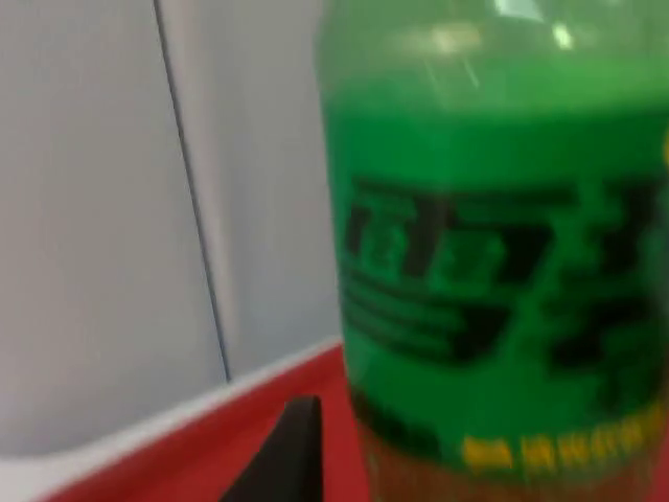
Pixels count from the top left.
Distance of the point at (38, 249) from the lens?
~10.8 inches
Compare the depth of the point at (492, 279) and the tray at (210, 451). Which is farther?
the tray at (210, 451)
Please report the distance between the lens and the point at (26, 390).
~11.4 inches
Is the point at (235, 263) further back in the scene than the point at (1, 414)?
yes
